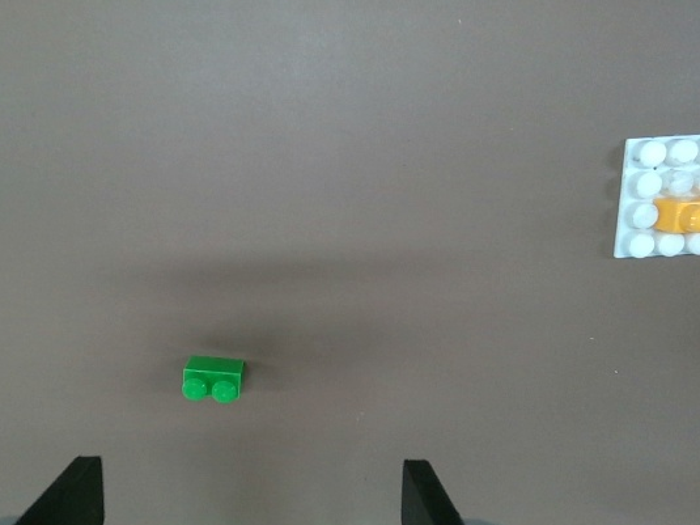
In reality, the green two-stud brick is 6cm wide.
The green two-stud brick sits 54cm from the camera.
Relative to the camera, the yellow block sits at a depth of 51cm.
